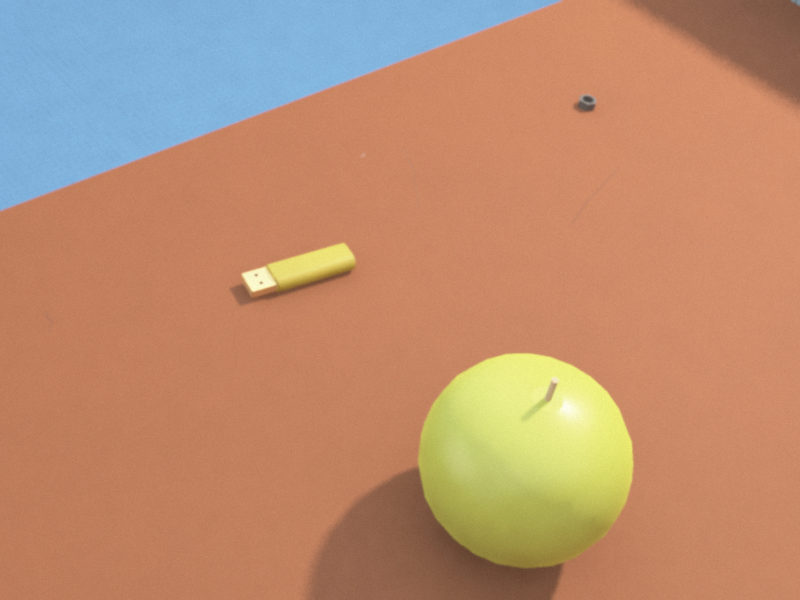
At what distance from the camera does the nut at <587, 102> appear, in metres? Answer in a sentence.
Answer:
From the lens, the nut at <587, 102> is about 0.580m away.
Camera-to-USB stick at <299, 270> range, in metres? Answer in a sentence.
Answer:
The camera is separated from the USB stick at <299, 270> by 0.447m.
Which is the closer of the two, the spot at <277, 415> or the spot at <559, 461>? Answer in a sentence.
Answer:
Of the two, the spot at <277, 415> and the spot at <559, 461>, the one nearest the camera is the spot at <559, 461>.
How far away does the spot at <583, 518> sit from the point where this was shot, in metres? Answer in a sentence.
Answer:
In this image, the depth of the spot at <583, 518> is roughly 0.327m.
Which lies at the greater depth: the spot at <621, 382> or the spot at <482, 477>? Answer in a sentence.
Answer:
Of the spot at <621, 382> and the spot at <482, 477>, the more distant from the viewpoint is the spot at <621, 382>.
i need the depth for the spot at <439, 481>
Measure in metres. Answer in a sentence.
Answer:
The spot at <439, 481> has a depth from the camera of 0.338m.
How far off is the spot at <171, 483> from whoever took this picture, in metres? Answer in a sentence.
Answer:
The estimated depth of the spot at <171, 483> from the camera is 0.372m.
